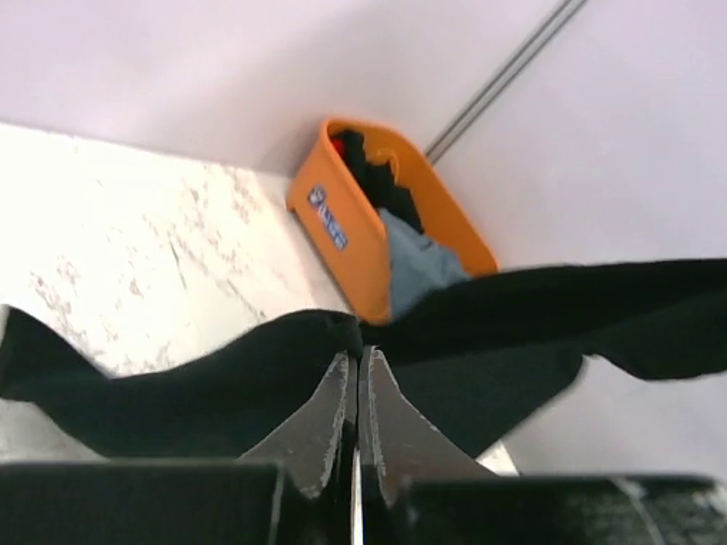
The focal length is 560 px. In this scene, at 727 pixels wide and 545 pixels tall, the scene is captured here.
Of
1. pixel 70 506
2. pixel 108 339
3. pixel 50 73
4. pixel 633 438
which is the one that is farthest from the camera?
pixel 633 438

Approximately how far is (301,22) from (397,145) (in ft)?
1.17

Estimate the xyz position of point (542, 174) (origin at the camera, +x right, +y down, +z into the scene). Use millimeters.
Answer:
(331, -181, 1040)

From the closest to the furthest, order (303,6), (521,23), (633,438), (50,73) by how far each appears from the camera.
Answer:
(50,73) < (303,6) < (633,438) < (521,23)

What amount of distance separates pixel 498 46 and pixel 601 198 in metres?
0.34

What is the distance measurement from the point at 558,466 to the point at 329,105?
2.495 ft

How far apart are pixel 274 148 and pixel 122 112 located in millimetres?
276

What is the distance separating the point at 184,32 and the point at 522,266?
69.2 cm

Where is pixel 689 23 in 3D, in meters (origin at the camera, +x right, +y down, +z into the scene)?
(0.506, -0.386, 0.876)

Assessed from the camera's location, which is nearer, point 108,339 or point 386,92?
point 108,339

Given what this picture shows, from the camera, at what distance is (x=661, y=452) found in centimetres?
86.3

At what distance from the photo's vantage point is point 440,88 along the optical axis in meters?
1.08

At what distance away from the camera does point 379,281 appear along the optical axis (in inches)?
34.69

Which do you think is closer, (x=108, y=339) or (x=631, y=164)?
(x=108, y=339)

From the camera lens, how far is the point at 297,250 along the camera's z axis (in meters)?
0.98

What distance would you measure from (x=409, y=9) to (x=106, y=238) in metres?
0.57

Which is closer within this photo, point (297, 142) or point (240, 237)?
point (240, 237)

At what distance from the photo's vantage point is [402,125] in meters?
1.12

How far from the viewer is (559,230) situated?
3.316 feet

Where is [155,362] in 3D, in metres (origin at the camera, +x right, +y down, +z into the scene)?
(-0.257, 0.111, 0.687)

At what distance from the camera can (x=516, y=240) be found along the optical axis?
107.1 cm

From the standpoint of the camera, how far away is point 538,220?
1.04 meters

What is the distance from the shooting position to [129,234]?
784 millimetres
